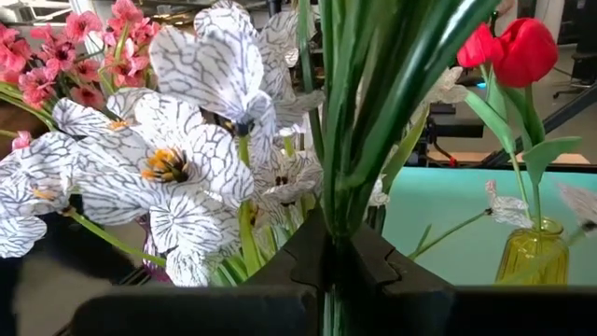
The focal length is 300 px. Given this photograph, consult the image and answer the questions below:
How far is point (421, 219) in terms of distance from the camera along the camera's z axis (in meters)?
0.529

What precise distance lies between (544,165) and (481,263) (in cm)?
23.2

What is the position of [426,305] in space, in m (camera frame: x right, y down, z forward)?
(0.017, 0.018, 0.040)

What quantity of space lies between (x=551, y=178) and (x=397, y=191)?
28.1cm

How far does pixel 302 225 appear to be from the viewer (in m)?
0.091

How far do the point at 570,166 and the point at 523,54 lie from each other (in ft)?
1.892

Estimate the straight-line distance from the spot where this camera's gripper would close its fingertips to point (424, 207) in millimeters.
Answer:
504

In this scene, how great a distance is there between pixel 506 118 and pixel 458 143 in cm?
56.2

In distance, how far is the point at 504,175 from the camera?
23.10 inches

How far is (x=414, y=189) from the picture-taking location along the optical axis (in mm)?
626

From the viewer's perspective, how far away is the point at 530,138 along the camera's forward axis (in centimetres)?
23.1

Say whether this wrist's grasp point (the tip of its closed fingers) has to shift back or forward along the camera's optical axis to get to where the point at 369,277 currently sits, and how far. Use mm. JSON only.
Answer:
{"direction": "back", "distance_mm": 47}

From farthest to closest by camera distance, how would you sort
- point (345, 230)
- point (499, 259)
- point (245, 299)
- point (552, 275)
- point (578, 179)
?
point (578, 179) → point (499, 259) → point (552, 275) → point (345, 230) → point (245, 299)

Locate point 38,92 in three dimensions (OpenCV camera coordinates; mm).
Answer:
(-250, -74, 284)

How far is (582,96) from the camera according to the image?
0.518 meters

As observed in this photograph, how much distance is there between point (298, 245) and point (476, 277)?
413mm

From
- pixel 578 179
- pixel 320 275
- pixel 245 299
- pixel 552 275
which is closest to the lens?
pixel 245 299

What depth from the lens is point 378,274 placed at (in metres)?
0.062

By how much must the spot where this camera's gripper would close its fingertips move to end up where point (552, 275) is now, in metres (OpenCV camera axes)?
(0.251, 0.090, 0.201)

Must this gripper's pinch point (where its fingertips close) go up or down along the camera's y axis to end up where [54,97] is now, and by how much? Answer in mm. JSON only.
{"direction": "up", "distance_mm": 93}

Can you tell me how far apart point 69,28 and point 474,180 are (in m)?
0.671

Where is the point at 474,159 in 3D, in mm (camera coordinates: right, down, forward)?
(409, -28, 709)

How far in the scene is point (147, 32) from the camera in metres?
0.347

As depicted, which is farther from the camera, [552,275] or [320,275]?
[552,275]

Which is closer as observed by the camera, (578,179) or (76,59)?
(76,59)

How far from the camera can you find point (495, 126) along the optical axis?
32.1 cm

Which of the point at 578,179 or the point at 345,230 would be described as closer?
the point at 345,230
